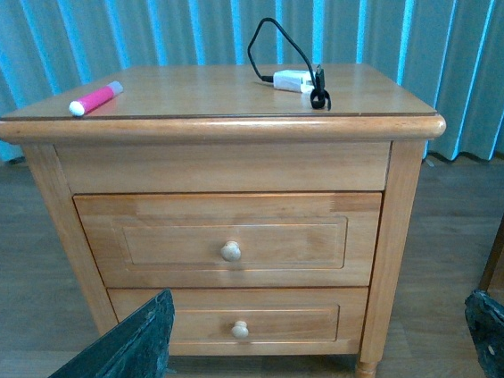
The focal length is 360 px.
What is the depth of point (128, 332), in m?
0.078
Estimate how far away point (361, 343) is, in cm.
56.5
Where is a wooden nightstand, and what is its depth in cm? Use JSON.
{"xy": [390, 232], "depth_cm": 45.1}
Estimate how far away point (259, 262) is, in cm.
47.0
